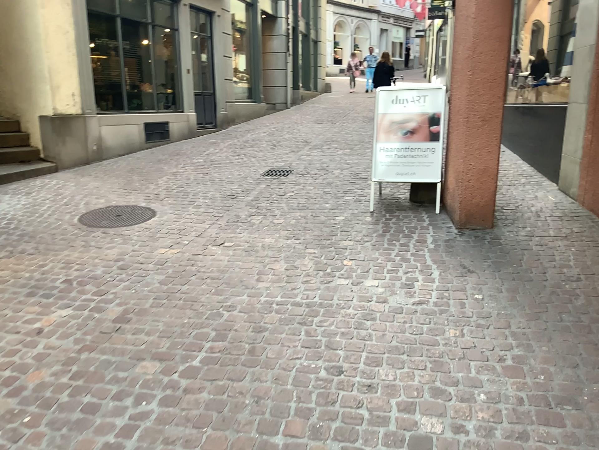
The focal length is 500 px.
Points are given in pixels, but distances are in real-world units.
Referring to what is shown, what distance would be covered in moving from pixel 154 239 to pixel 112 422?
2.40 m

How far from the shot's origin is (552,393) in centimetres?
215

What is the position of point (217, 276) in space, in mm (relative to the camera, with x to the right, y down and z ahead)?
(-547, 364, 3545)

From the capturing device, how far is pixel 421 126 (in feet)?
15.0

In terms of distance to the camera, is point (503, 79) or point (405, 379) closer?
point (405, 379)

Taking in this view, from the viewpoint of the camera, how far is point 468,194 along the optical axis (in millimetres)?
4027

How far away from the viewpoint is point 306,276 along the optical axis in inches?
136

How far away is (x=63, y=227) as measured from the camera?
4.72 m

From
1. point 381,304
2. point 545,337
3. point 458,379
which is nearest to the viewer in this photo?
point 458,379

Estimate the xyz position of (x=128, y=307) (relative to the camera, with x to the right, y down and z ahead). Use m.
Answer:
(-1.04, 0.51, 3.13)

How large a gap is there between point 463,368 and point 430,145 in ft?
8.73

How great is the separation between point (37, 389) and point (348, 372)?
58.0 inches

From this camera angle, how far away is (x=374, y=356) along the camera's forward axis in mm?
2475

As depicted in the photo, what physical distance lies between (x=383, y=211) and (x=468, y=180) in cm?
95

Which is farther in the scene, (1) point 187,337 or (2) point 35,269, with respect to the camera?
(2) point 35,269

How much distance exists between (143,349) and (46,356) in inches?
19.7

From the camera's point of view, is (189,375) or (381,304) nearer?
(189,375)

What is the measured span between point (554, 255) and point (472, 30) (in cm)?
177

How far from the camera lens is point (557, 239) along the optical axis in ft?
12.6

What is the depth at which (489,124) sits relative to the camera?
3.88m

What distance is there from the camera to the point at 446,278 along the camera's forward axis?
3279 mm

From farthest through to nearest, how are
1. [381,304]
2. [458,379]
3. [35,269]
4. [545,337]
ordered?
[35,269], [381,304], [545,337], [458,379]

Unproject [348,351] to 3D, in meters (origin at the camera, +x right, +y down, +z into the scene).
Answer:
(0.27, 0.64, 2.53)
